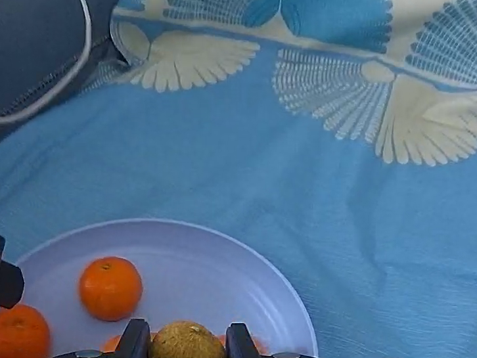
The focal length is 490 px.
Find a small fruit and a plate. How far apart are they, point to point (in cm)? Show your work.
Small fruit: at (112, 283), depth ≈ 27.9 cm
Plate: at (199, 274), depth ≈ 30.5 cm
Difference in the image plane ≈ 5.1 cm
Depth difference = 30.5 - 27.9 = 2.6 cm
Total distance = sqrt(difference in the image plane^2 + depth difference^2) = sqrt(5.1^2 + 2.6^2) = 5.7 cm
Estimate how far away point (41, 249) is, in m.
0.302
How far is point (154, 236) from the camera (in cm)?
31.9
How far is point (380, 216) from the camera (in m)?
0.350
